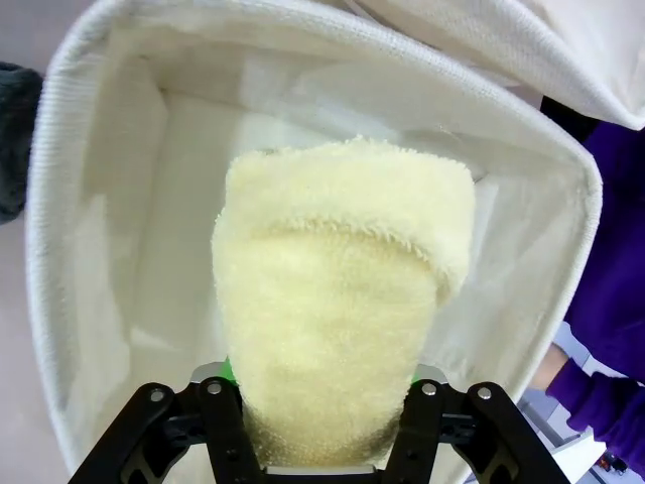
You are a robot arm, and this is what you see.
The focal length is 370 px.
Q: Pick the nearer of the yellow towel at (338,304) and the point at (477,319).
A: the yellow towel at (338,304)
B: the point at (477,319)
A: A
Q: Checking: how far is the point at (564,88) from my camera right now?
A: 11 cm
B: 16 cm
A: A
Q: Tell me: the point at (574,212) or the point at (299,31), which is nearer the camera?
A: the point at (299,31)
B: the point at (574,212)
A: A
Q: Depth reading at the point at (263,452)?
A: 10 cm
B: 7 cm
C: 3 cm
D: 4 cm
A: A
